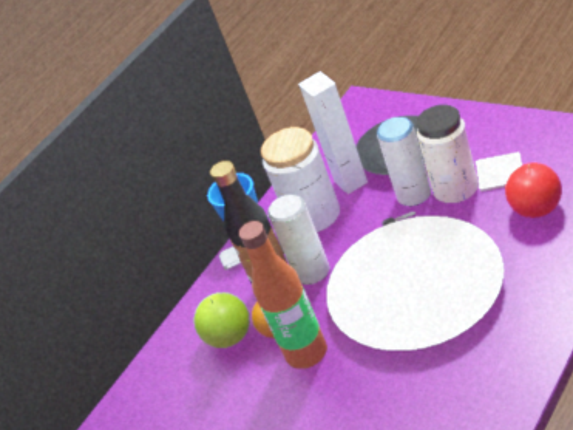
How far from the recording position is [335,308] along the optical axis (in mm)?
1362

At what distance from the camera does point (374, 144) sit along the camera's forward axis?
1.61 meters

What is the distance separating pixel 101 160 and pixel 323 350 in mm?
579

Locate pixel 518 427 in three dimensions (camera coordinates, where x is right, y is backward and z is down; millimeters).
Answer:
(270, -1163, 248)

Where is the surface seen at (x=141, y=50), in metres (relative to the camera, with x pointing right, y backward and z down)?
(-0.249, -1.730, -0.282)

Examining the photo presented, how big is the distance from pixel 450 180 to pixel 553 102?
152.5 centimetres

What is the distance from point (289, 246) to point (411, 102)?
428mm

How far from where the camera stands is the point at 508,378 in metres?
1.22

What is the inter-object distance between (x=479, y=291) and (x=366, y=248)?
0.621 ft

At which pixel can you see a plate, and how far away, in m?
(414, 283), 1.374 m

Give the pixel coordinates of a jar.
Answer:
(300,174)

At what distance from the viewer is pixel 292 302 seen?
125.3 centimetres

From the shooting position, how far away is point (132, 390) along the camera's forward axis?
139.6 cm

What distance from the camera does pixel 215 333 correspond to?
1.35m

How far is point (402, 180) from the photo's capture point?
1458mm

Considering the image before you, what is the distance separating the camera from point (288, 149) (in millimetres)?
1440

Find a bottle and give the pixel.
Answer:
[283, 300]

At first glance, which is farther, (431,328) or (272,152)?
(272,152)

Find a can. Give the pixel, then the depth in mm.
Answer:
[403, 161], 1434 mm
